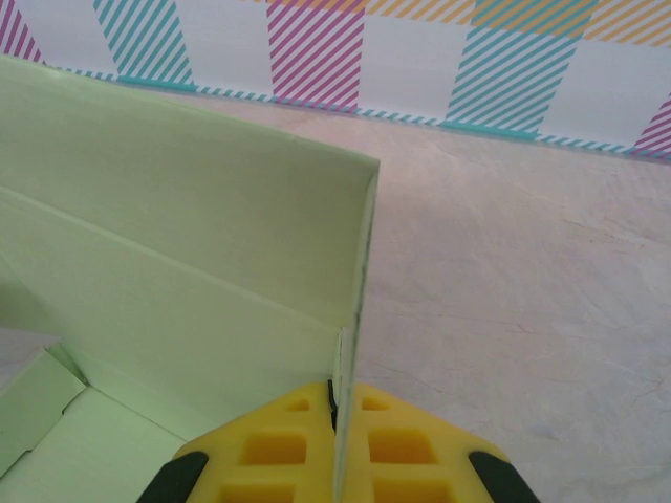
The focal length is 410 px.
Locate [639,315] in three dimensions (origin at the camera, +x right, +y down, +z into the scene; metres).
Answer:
(0.193, 0.039, 0.255)

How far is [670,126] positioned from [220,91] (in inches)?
16.78

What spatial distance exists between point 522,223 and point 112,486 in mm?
298

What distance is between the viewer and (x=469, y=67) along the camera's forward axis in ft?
1.186

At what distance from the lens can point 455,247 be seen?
0.940 ft

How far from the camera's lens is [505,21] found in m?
0.329

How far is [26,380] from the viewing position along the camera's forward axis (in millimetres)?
182

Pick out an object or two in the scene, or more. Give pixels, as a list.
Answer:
- paper box (189,262)

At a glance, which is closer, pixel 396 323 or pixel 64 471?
pixel 64 471

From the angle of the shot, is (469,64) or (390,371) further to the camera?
(469,64)

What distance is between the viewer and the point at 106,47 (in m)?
0.419

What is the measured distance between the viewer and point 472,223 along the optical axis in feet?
0.988

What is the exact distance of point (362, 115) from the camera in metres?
0.406

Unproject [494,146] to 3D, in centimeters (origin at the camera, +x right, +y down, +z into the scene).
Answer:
(14.5, -9.4, 36.2)

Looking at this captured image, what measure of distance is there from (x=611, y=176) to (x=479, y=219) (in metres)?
0.135

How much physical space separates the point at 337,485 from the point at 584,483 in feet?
0.657

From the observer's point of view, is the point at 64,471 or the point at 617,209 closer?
the point at 64,471

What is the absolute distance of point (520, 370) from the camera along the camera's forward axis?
23.0cm
